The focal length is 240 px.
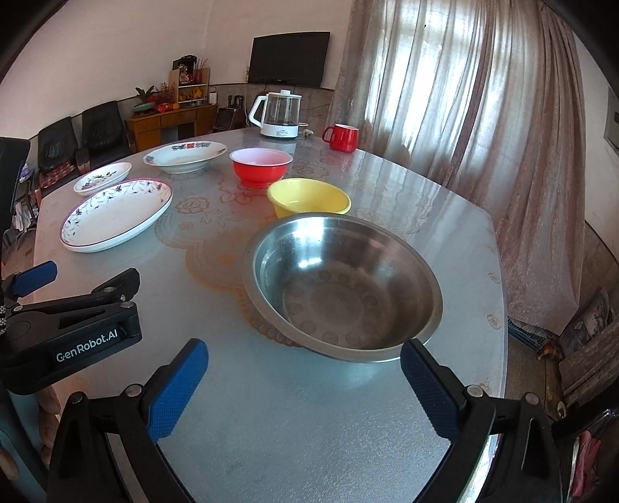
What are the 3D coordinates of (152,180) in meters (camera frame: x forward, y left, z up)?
(0.341, 0.272, 0.162)

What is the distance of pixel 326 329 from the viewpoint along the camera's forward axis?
213 mm

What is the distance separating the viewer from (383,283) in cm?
24.9

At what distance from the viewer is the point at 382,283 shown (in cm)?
25.0

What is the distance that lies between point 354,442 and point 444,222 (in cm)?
46.3

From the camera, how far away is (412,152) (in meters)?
1.499

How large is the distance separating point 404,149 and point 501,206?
0.834 metres

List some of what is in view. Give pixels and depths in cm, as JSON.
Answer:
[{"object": "red bowl", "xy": [261, 166], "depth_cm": 36.1}, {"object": "white electric kettle", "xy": [279, 114], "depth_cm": 67.8}, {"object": "steel bowl", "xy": [342, 286], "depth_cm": 25.4}, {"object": "yellow bowl", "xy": [308, 197], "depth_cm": 36.8}, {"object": "red mug", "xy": [342, 137], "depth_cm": 67.0}]

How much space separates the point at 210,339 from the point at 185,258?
114mm

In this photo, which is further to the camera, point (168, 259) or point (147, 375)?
point (168, 259)

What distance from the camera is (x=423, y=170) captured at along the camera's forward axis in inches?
60.53

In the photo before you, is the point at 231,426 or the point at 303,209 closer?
the point at 231,426

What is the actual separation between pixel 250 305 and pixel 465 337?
0.245 metres

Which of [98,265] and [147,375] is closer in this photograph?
[147,375]

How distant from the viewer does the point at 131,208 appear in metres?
0.308

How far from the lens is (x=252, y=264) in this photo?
0.610 feet

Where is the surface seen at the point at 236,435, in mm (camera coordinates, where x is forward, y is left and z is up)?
(133, 47, -116)

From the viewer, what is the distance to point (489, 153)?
1107mm
